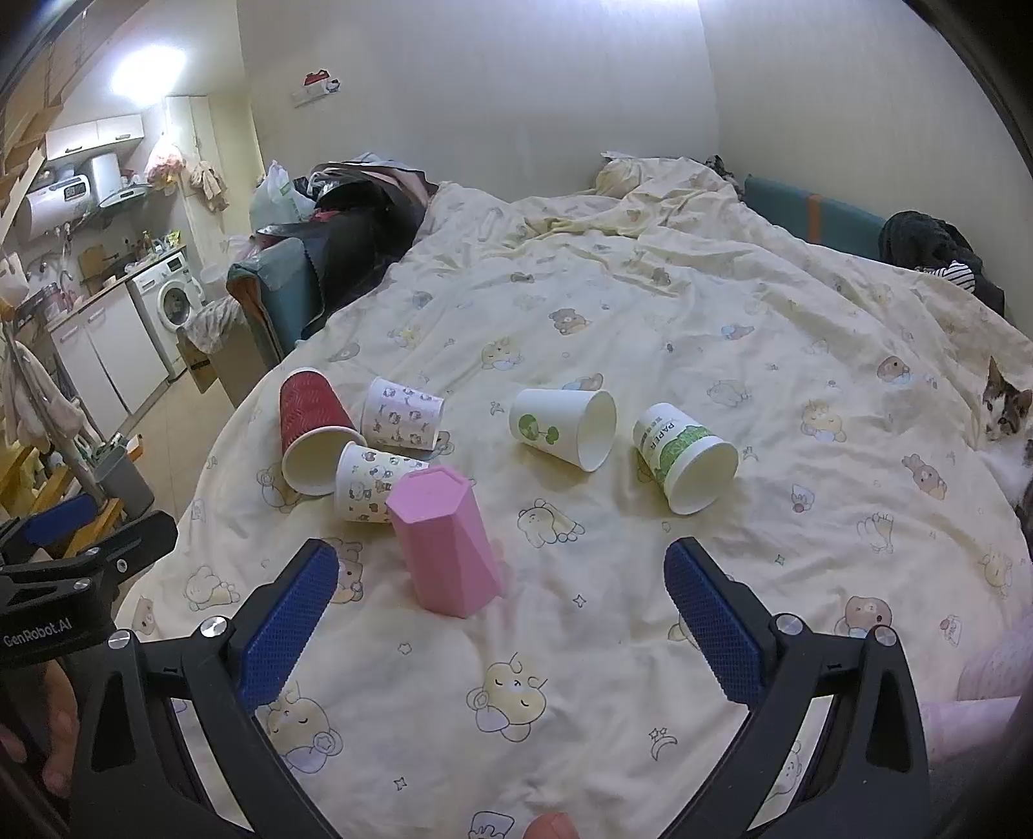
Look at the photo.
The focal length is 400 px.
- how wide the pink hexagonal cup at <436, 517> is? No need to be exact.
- about 53 millimeters
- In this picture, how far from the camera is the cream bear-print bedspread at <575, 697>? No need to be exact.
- about 198 millimeters
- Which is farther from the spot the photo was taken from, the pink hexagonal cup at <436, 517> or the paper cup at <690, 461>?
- the paper cup
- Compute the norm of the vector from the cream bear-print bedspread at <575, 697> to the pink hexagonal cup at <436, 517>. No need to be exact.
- about 141 millimeters
